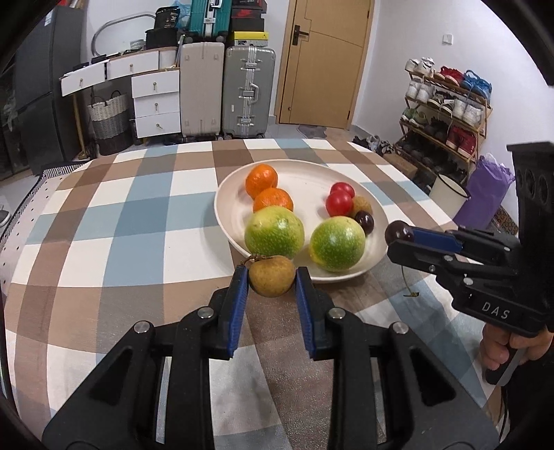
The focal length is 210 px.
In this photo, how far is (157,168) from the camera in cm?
29.9

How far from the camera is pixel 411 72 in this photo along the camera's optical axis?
1037 millimetres

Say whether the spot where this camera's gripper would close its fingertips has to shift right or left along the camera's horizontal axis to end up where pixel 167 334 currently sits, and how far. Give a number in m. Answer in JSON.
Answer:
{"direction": "left", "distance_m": 0.040}

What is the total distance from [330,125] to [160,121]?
69.04 inches

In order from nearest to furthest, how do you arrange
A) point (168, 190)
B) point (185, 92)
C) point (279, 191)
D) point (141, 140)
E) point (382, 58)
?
point (279, 191)
point (168, 190)
point (185, 92)
point (141, 140)
point (382, 58)

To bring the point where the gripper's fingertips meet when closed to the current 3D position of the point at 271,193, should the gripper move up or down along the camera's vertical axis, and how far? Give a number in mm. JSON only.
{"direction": "up", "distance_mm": 58}

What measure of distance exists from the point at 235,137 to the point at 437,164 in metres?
1.49

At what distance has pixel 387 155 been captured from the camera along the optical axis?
4.267ft

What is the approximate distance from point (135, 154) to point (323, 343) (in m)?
0.41

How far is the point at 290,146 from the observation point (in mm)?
409

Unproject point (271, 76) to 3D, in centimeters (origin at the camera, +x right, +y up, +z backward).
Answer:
(0.7, 96.8, -124.0)

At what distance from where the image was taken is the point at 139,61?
0.90 meters

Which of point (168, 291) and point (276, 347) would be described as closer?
point (276, 347)

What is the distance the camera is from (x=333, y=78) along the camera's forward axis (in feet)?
5.90

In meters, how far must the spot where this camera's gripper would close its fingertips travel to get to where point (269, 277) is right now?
0.02

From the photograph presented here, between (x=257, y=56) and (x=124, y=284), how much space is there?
147.8 cm

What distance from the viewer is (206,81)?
116.4 centimetres

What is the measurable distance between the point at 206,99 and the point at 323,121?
1369mm

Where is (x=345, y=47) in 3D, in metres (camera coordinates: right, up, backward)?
(0.755, 1.727, -1.564)

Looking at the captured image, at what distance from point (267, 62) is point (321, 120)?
112.7cm

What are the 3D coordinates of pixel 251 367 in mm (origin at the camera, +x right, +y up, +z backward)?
(-14, -104, -120)

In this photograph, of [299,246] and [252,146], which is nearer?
[299,246]

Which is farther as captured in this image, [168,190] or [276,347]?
[168,190]

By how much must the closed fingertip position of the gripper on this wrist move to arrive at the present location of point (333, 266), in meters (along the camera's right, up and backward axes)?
(0.052, -0.006, -0.036)

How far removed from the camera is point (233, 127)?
1435 mm

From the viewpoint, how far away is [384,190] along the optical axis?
327 mm

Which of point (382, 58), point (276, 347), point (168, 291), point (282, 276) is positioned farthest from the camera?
point (382, 58)
